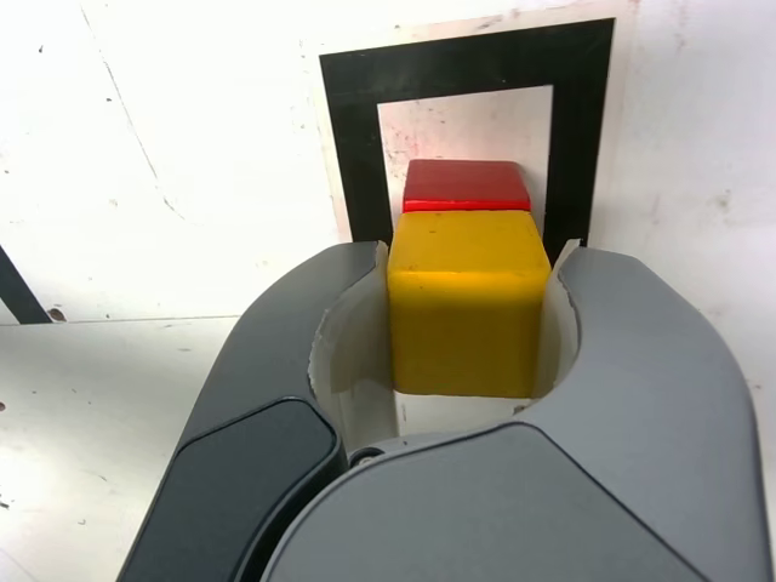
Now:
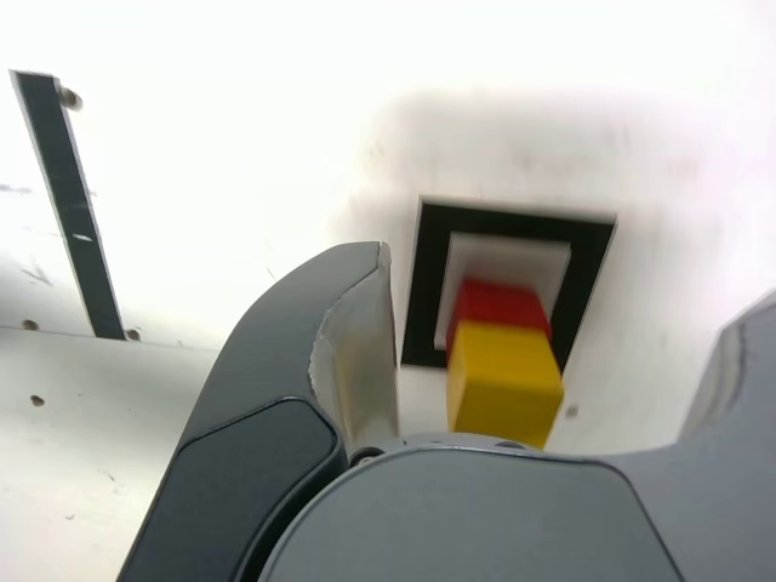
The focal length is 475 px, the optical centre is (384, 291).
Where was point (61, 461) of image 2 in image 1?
[49, 466]
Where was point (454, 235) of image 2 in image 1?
[379, 102]
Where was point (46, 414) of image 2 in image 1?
[13, 418]
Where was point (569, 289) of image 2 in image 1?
[563, 150]
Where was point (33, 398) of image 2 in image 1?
out of view
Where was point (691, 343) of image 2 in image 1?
[771, 201]
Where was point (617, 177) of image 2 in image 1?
out of view
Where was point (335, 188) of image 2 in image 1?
[205, 68]
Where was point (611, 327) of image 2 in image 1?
[640, 199]
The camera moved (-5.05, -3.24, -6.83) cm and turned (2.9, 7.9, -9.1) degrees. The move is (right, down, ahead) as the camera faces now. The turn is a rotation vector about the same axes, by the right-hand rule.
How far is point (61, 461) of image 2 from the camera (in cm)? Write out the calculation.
Match in image 1: (49, 466)
Lens distortion: small
Without the rotation = (49, 466) rotated by (-2.9, -7.9, 9.1) degrees = (-99, 448)
Parallax in x = -99 − 61 = -160 px
Pixels from centre = -99 − 384 = -483 px
Depth = (focal length × move right − pixels from centre × move ahead) / parallax = (475 × (-5.05) − (-483) × (-6.83)) / (-160) = (-2398.75 − 3298.89) / (-160) = -5697.64 / (-160) = 35.6 cm
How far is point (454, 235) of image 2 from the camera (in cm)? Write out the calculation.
Match in image 1: (379, 102)
Lens distortion: small
Without the rotation = (379, 102) rotated by (-2.9, -7.9, 9.1) degrees = (342, 125)
Parallax in x = 342 − 454 = -112 px
Pixels from centre = 342 − 384 = -42 px
Depth = (focal length × move right − pixels from centre × move ahead) / parallax = (475 × (-5.05) − (-42) × (-6.83)) / (-112) = (-2398.75 − 286.86) / (-112) = -2685.61 / (-112) = 24.0 cm
